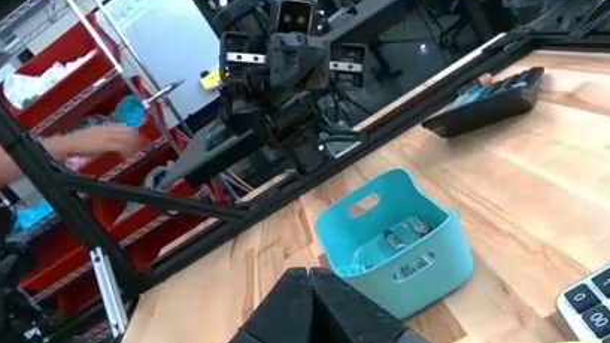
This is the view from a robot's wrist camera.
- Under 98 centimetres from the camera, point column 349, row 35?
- no
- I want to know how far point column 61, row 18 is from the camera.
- It's roughly 250.5 centimetres from the lens.
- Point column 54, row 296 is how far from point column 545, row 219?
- Estimated: 252.7 centimetres.
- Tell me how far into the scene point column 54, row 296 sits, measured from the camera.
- Somewhere near 235.0 centimetres.
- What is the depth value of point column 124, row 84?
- Its depth is about 233.0 centimetres.
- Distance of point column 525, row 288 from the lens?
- 33.6 centimetres, roughly.
